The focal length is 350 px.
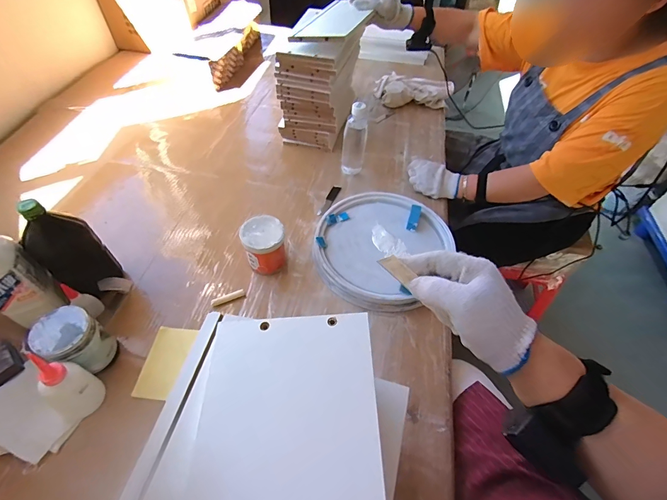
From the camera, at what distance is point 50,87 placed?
3.887ft

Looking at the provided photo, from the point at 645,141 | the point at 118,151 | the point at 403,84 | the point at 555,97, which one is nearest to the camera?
the point at 645,141

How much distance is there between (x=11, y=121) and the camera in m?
1.095

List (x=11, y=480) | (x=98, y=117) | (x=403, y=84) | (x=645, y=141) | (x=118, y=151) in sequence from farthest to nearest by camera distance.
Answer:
(x=403, y=84)
(x=98, y=117)
(x=118, y=151)
(x=645, y=141)
(x=11, y=480)

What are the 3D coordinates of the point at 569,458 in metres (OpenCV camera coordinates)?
(0.200, 0.177, 0.297)

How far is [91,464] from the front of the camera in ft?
1.737

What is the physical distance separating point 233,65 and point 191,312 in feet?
3.299

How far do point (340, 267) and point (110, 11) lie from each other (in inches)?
53.47

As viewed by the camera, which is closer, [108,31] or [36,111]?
[36,111]

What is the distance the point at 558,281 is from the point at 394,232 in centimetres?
89.3

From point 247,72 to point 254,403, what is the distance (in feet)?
4.691

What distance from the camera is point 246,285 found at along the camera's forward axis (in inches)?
28.24

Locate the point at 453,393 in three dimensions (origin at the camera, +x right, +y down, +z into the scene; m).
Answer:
(0.208, 0.250, 0.609)

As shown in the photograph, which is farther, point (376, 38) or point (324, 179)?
point (376, 38)

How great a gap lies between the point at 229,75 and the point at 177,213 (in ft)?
2.260

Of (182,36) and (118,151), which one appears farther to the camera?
(182,36)

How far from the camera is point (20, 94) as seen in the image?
3.621ft

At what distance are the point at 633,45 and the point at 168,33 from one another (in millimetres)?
1423

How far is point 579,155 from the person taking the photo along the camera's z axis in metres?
0.757

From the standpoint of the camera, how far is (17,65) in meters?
1.081

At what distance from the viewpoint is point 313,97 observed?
0.902 meters

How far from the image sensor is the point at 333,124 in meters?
0.943

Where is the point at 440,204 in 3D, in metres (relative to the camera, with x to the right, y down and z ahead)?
(0.275, -0.116, 0.903)
